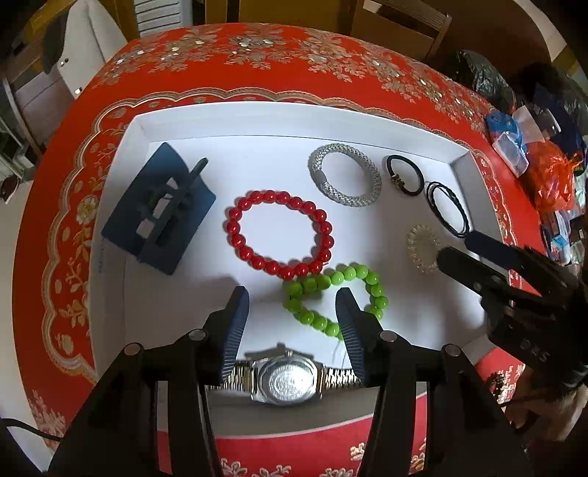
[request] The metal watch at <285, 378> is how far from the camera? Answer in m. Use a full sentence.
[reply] From the viewpoint of this photo, the metal watch at <285, 378> is 0.116 m away.
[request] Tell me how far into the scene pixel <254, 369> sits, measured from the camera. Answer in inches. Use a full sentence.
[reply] From where the picture was taken, pixel <254, 369> is about 4.5 in away.
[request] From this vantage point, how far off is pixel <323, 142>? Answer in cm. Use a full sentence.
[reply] Along the camera's viewing axis, pixel <323, 142> is 18.1 cm out.
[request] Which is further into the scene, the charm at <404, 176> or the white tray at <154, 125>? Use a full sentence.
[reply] Of the charm at <404, 176> and the white tray at <154, 125>, the more remote from the camera is the charm.
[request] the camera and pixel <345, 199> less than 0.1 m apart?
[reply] No.
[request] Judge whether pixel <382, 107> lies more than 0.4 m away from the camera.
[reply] No.
